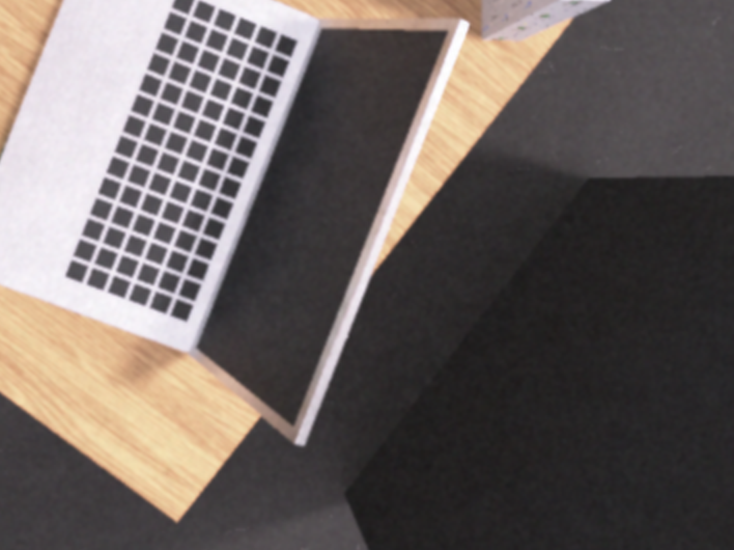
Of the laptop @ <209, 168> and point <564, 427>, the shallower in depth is the laptop @ <209, 168>.
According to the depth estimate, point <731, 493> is 759 mm from the camera.
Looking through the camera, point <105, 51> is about 734 mm away.
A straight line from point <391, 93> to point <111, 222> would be 272 mm long.
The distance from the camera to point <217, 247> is 767 mm.
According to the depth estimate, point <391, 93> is 647 mm from the camera.
